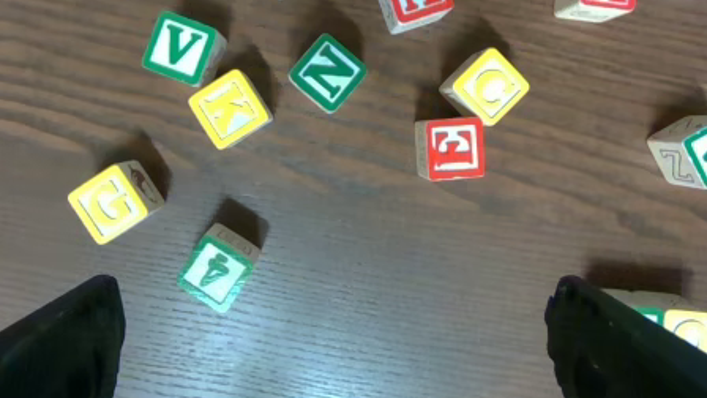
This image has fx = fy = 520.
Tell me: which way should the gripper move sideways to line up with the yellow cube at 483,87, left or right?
Right.
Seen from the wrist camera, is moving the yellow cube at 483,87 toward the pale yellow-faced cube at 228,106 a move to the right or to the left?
Left.
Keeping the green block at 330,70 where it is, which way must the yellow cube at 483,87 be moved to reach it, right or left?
Left.
